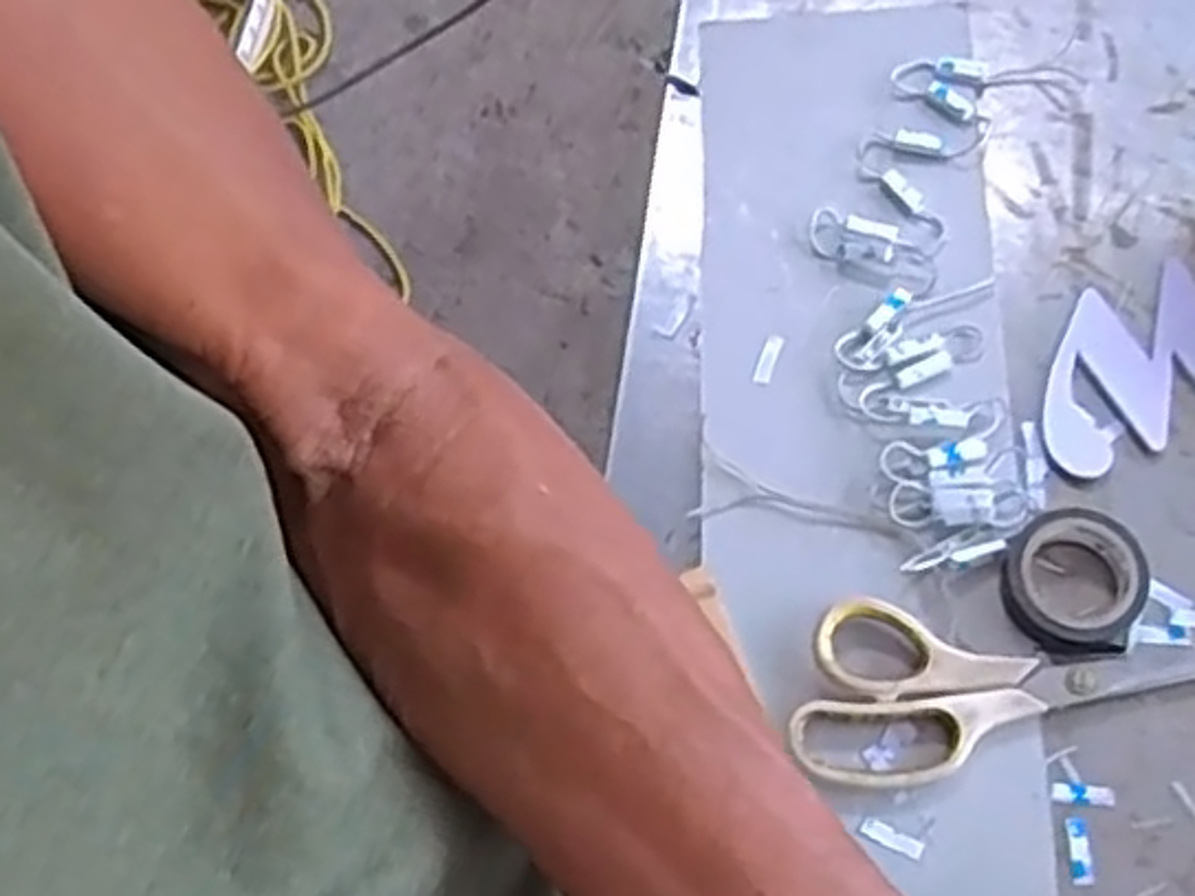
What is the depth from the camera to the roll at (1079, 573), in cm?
52.7
